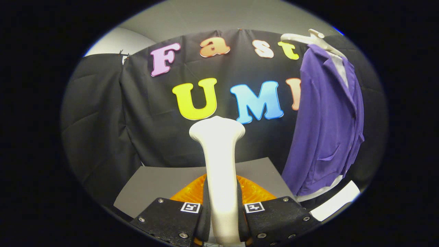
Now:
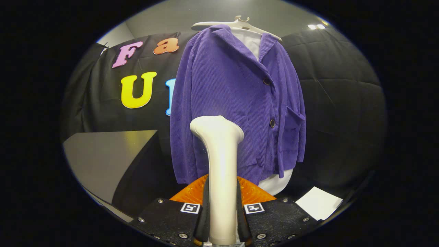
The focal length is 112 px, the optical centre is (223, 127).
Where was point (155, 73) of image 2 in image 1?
[214, 80]
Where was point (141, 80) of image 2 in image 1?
[199, 88]
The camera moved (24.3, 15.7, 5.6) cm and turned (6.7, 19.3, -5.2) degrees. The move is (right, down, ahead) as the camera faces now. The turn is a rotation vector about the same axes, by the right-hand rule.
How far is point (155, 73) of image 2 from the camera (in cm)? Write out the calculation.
Match in image 1: (214, 80)
Lens distortion: too large to triangulate
Estimated depth ≈ 63.4 cm
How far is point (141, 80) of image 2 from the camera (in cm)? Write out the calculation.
Match in image 1: (199, 88)
Lens distortion: too large to triangulate
Estimated depth ≈ 59.8 cm
